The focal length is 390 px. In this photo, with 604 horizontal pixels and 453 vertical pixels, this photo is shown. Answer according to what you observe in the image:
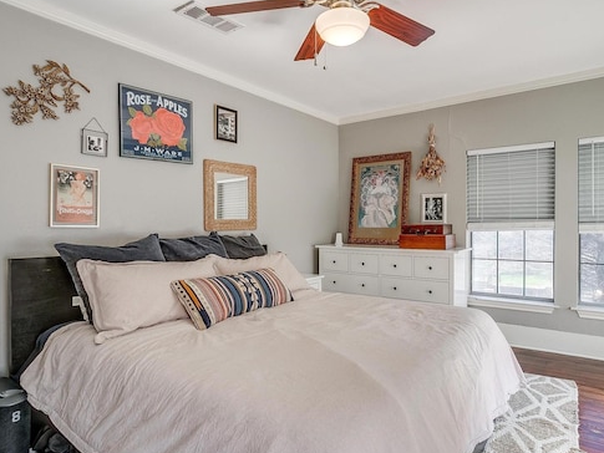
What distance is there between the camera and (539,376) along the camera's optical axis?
302 centimetres

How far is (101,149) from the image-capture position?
8.58 ft

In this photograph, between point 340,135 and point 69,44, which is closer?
point 69,44

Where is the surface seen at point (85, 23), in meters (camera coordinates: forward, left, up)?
(2.50, 1.40, 1.31)

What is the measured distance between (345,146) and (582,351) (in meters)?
3.25

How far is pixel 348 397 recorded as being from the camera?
1197mm

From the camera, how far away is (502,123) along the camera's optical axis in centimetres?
381

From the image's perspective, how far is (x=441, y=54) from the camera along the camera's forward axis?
9.80 ft

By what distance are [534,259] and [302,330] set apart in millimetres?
2946

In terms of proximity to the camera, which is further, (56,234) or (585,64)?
(585,64)

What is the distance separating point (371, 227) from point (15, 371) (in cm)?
350

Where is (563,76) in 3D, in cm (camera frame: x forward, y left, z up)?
(343, -235, 135)

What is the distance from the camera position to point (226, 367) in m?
1.45

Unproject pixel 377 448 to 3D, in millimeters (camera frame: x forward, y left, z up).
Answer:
(1045, -207, -605)

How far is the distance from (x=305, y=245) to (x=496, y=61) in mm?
2525

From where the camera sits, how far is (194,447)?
3.93ft

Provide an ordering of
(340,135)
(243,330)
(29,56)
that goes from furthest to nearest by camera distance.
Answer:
(340,135), (29,56), (243,330)

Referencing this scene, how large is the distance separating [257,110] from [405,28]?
2023 mm

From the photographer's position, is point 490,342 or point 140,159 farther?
point 140,159

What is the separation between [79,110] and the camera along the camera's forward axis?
8.24 ft

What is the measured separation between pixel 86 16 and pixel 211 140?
1.20 m

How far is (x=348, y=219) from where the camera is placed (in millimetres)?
4861

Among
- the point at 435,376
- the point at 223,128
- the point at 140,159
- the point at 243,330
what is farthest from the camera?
the point at 223,128
